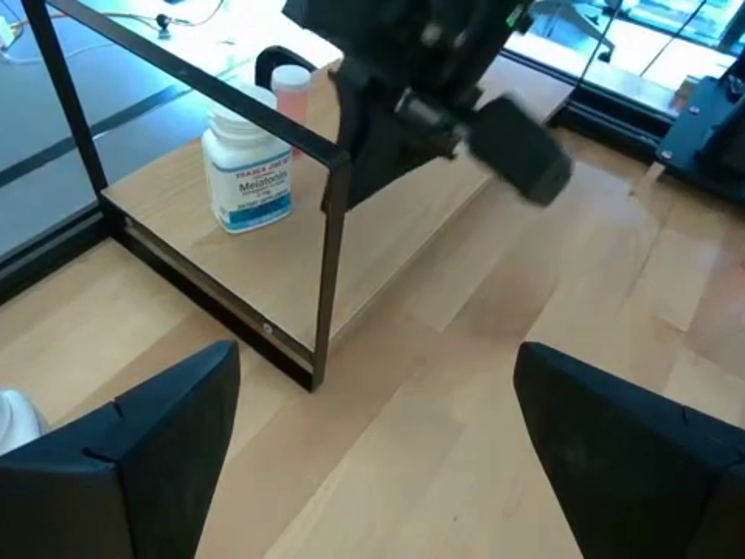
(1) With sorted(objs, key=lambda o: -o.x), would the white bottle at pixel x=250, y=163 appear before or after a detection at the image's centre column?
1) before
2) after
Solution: 2
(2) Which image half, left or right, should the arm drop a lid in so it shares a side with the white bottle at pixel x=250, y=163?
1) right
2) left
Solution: 2
